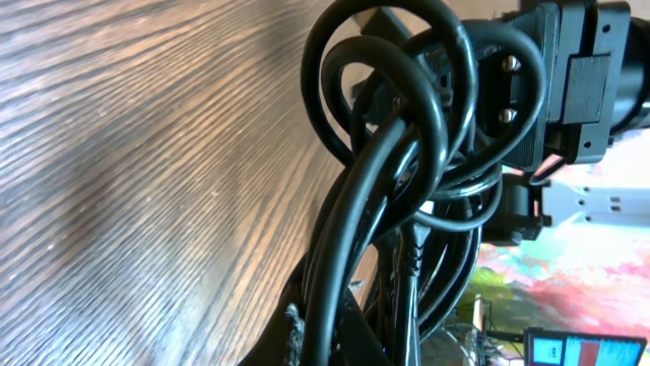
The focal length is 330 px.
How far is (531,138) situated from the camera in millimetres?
138

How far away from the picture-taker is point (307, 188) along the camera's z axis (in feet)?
0.888

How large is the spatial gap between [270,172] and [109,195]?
10.7cm

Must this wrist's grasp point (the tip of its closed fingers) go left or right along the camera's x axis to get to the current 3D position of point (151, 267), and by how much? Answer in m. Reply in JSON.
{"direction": "left", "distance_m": 0.082}

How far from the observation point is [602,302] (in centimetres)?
130.5

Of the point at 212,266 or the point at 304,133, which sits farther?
the point at 304,133

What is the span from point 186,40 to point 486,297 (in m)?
1.730

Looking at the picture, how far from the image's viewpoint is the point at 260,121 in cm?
22.1

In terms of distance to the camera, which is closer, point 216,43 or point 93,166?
point 93,166

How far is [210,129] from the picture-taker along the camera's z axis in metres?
0.186

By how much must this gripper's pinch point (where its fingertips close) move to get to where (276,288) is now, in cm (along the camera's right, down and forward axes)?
(-3.4, 4.2, 14.3)

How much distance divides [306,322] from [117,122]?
127 mm

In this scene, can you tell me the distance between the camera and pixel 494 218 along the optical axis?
39.1 centimetres

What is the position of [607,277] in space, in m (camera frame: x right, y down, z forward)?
(1.043, 0.345, 1.207)

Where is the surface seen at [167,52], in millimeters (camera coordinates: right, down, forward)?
(-79, -65, 163)

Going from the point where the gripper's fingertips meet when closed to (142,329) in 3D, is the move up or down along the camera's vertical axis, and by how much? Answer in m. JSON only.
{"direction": "down", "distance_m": 0.034}

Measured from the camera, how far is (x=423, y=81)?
0.075 m

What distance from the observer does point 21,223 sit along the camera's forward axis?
0.378ft

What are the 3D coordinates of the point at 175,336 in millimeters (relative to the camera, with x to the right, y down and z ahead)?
(-77, 78, 168)

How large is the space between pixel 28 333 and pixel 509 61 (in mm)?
211

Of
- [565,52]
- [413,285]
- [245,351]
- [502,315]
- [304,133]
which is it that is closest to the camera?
[413,285]

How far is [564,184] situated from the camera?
38.0cm

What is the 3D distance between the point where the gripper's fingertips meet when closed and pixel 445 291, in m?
0.053

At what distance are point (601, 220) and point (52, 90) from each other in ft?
1.585

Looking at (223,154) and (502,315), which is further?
(502,315)

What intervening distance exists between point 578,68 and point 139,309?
21.7cm

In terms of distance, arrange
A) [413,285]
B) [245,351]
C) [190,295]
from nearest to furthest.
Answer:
1. [413,285]
2. [190,295]
3. [245,351]
